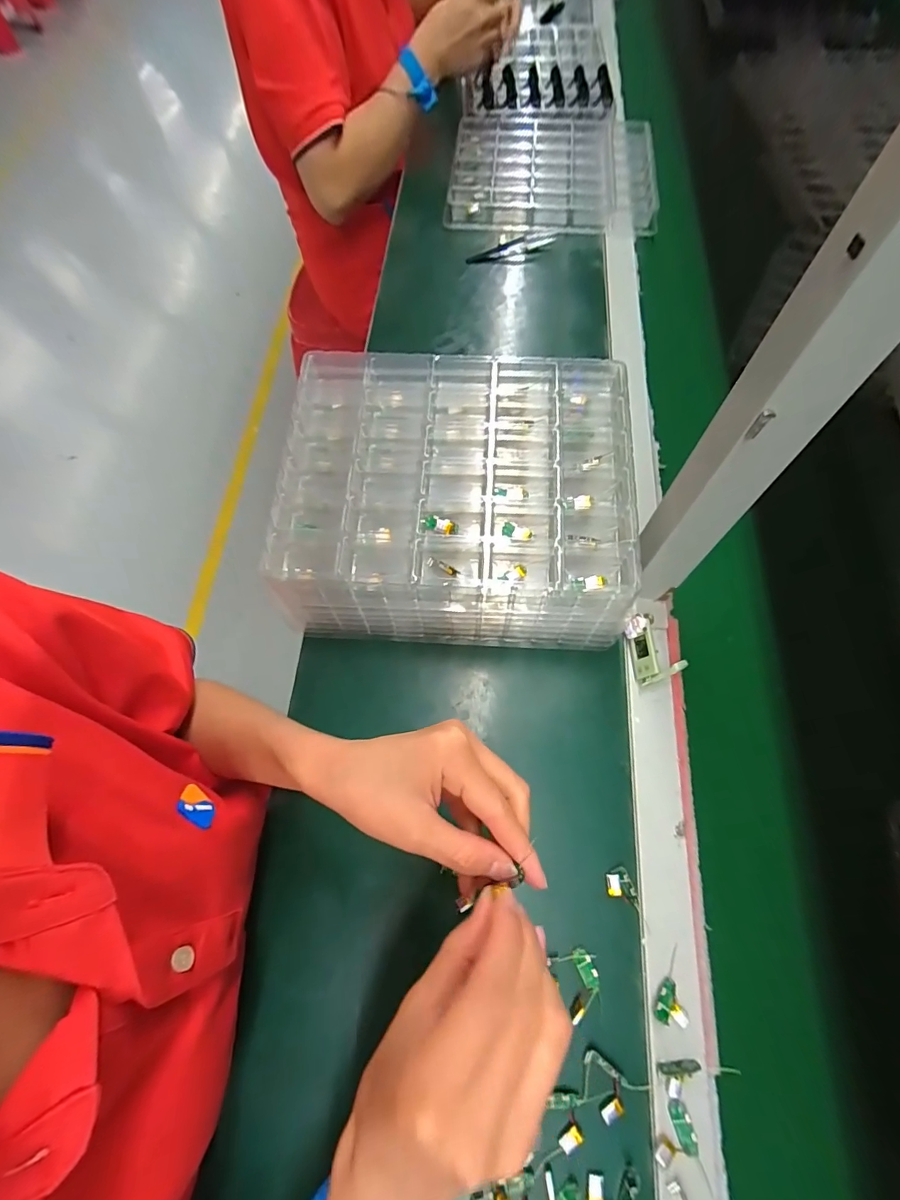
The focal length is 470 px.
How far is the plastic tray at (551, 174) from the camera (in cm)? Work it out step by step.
Endpoints: (449, 179), (657, 179)
Physical span ≈ 31.1 cm
Span in the image = 657 - 449 = 208 px
Depth = focal length × physical span / span in the image = 470 × 31.1 / 208 = 70.3 cm
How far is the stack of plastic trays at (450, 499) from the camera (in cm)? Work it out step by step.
Endpoints: (270, 511), (637, 509)
Physical span ≈ 34.2 cm
Span in the image = √((637 - 270)² + (511 - 509)²) = 367 px
Depth = focal length × physical span / span in the image = 470 × 34.2 / 367 = 43.8 cm
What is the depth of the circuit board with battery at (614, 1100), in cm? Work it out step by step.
Endpoints: (587, 1049), (622, 1117)
Physical span ≈ 5.2 cm
Span in the image = √((622 - 587)² + (1117 - 1049)²) = 76 px
Depth = focal length × physical span / span in the image = 470 × 5.2 / 76 = 32.2 cm
